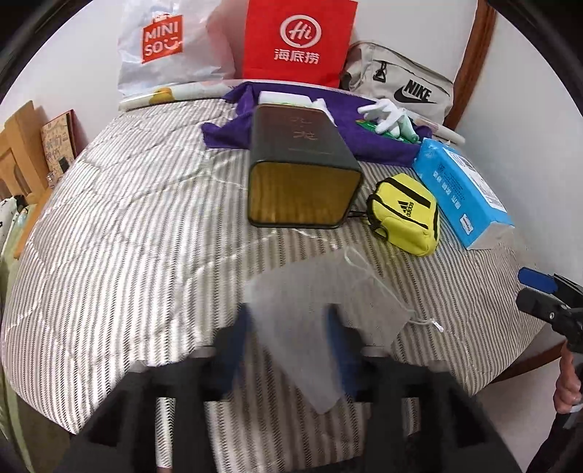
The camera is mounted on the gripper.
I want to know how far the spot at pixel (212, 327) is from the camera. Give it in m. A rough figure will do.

Approximately 0.13 m.

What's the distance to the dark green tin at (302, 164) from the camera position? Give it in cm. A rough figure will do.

Maybe 13 cm.

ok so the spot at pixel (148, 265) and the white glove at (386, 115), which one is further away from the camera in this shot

My answer is the white glove at (386, 115).

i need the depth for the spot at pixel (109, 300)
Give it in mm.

Around 123 mm.

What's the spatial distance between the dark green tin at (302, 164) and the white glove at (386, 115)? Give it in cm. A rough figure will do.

Somewhere around 30 cm.

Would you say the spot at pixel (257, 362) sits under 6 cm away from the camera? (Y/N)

N

